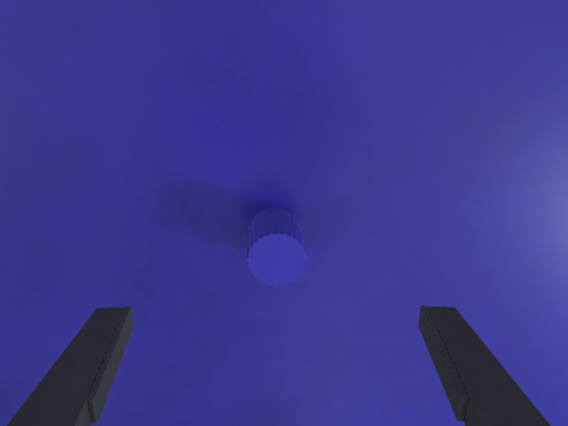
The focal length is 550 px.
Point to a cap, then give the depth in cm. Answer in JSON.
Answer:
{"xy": [276, 247], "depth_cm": 21.0}

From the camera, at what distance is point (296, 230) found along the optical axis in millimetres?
220

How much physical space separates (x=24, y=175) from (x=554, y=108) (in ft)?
0.709

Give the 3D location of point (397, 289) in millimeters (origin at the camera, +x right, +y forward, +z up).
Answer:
(52, 251, -35)

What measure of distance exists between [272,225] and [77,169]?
8.3 cm

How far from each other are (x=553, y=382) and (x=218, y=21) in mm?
235

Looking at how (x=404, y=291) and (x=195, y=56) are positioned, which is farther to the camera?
(x=404, y=291)

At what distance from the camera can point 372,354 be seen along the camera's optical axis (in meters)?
0.264

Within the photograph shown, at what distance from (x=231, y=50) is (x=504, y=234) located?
0.142 meters

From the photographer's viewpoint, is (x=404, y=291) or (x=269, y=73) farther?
(x=404, y=291)

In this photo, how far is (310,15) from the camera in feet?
0.665

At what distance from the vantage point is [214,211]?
0.758 ft

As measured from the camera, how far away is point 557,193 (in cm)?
23.6

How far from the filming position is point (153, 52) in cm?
20.5

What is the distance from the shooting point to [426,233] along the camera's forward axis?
24.0 centimetres

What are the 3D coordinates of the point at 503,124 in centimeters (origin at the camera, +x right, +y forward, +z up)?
(8.9, 22.3, 3.6)

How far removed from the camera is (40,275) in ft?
0.782
